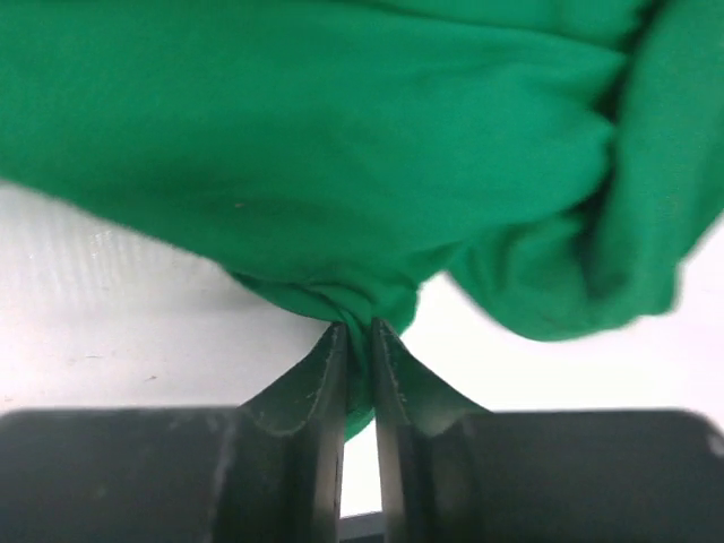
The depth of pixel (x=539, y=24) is 5.9 in.
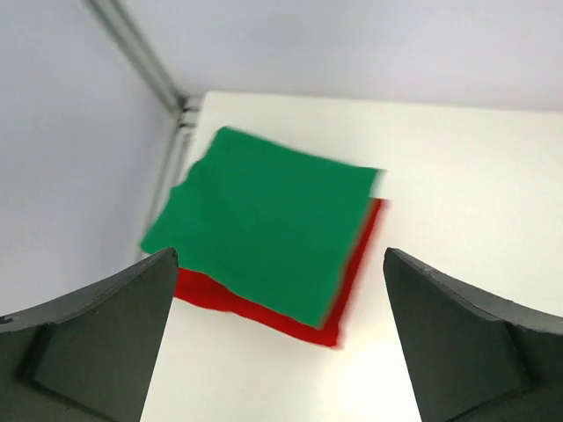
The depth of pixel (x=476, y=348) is 3.1 in.
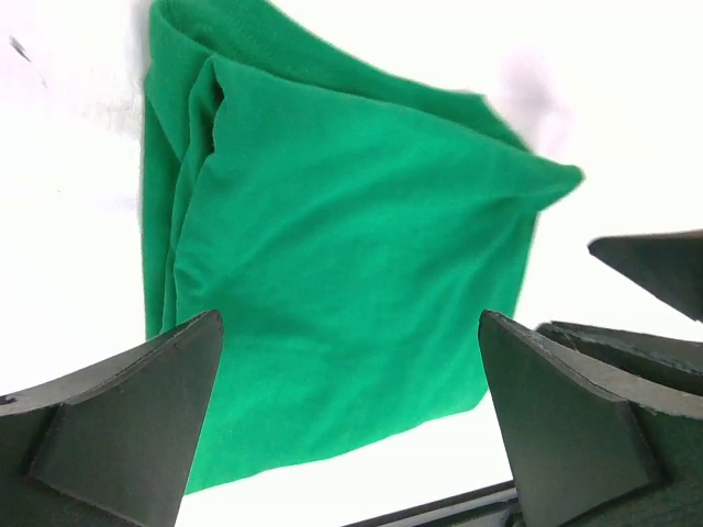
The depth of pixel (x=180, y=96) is 6.5 in.
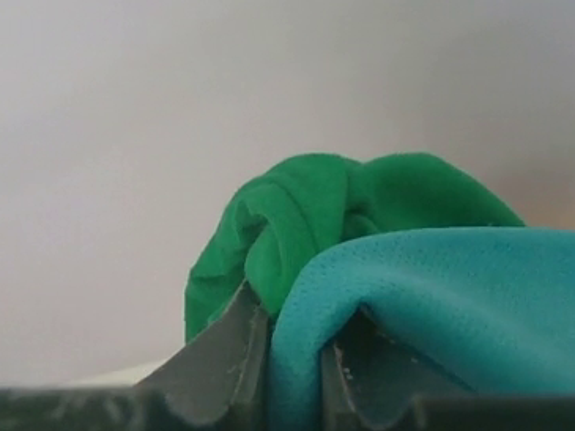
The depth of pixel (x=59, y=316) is 30.2 in.
